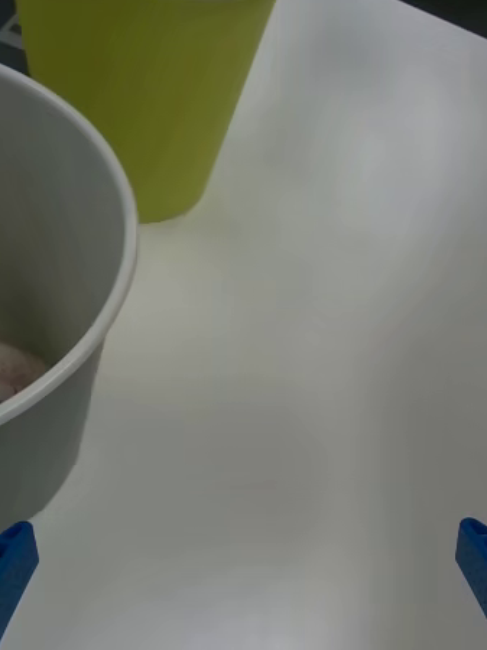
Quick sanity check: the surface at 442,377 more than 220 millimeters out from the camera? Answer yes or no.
yes
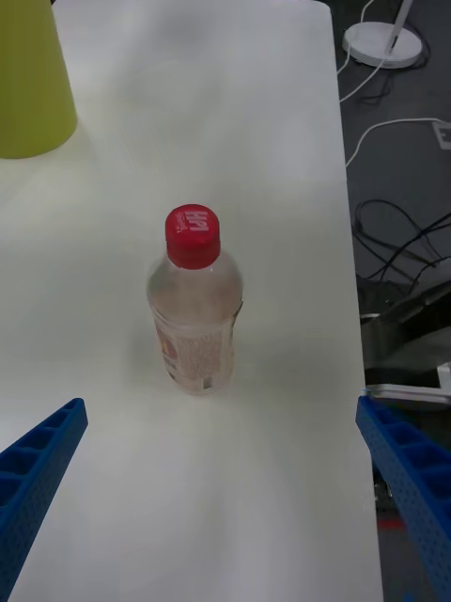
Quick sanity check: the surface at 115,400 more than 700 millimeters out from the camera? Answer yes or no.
no
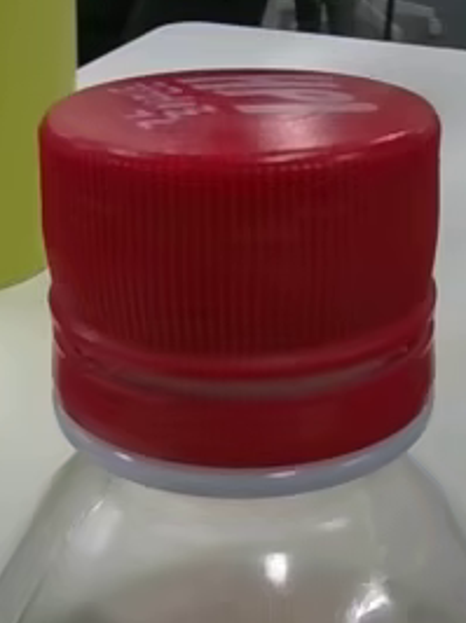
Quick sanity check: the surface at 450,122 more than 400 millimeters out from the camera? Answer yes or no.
yes
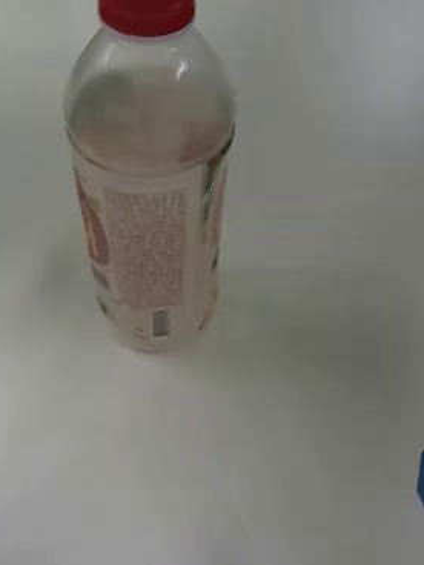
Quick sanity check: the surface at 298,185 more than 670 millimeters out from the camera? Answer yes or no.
no
